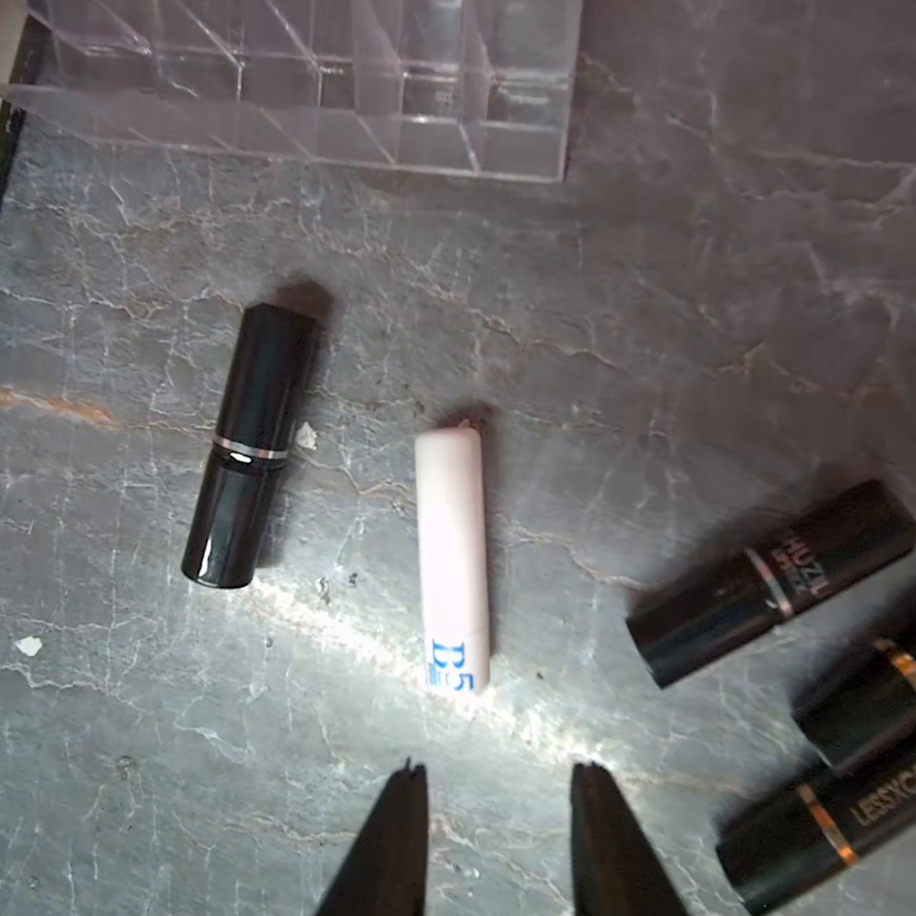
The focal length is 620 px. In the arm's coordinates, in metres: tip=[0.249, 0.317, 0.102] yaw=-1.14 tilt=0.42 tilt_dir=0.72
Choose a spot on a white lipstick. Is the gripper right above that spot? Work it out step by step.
White lipstick: at (450, 563)
Spot straight below the gripper: (531, 613)
Offset right in the picture ≈ -0.021 m
Offset up in the picture ≈ 0.017 m
Picture right, in the arm's axes = (cos(yaw), sin(yaw)) = (cos(-1.14), sin(-1.14)) = (0.418, -0.909)
Picture up, in the arm's axes = (-sin(yaw), cos(yaw)) = (0.909, 0.418)
Move = offset right × picture right + offset up × picture up = -0.021 × (0.418, -0.909) + 0.017 × (0.909, 0.418) = (0.007, 0.026) m
Goal = tip + move = (0.249, 0.317) + (0.007, 0.026) = (0.256, 0.343) m
Length of the move = √(0.007² + 0.026²) = 0.027 m
Lined up (within 0.02 m)? 0.027 ≥ 0.02, so no
